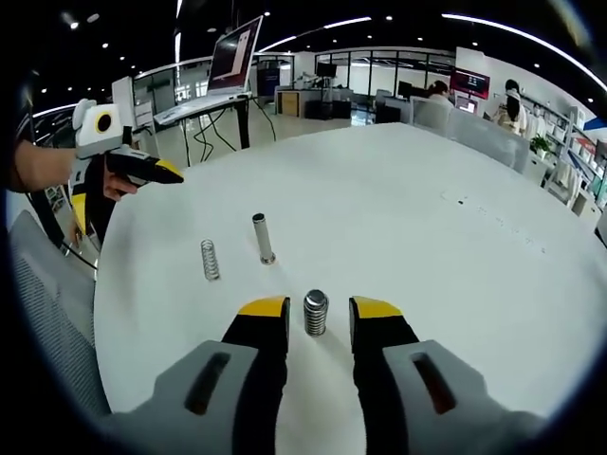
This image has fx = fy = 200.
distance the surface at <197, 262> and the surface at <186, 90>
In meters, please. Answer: 5.695 meters
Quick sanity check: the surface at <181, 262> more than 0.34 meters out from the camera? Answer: no
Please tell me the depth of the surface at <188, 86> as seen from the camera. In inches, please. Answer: 141.7 inches
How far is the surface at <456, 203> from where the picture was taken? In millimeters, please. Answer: 341 millimeters
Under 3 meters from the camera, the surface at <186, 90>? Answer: no
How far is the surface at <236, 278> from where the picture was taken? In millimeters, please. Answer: 195 millimeters
